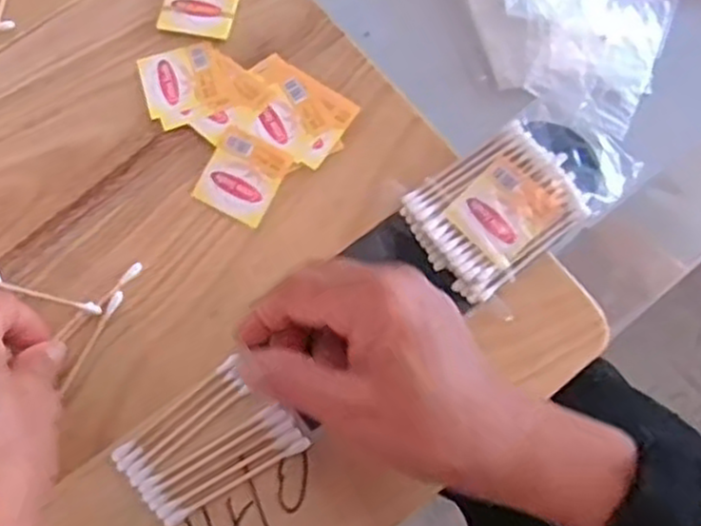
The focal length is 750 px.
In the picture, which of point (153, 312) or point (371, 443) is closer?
point (371, 443)

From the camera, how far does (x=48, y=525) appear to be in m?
0.338

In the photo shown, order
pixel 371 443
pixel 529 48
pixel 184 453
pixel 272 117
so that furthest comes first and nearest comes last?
pixel 529 48 > pixel 272 117 > pixel 184 453 > pixel 371 443

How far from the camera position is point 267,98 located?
395 mm

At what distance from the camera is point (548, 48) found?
453 mm

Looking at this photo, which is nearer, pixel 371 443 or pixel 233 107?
pixel 371 443

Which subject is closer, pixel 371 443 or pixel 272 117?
pixel 371 443

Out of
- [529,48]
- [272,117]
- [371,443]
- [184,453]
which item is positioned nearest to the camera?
[371,443]

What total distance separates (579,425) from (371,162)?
163mm

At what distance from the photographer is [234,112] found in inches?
15.50

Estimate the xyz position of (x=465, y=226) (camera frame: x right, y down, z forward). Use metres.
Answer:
(0.055, -0.018, 0.373)

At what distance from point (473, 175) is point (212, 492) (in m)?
0.194

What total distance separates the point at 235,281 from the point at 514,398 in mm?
146

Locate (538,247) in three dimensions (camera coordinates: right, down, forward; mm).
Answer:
(90, -8, 375)

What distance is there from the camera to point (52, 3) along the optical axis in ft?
1.325

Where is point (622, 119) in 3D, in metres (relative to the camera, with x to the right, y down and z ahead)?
(0.161, -0.086, 0.462)

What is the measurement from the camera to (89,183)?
375mm

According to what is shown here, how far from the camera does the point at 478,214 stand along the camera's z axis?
374 mm

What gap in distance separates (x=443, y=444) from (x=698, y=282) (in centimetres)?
74.1

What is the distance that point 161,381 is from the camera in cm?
36.4

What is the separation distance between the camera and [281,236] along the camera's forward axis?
38.2 centimetres

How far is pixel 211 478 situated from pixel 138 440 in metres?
0.038

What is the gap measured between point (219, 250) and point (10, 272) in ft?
0.345
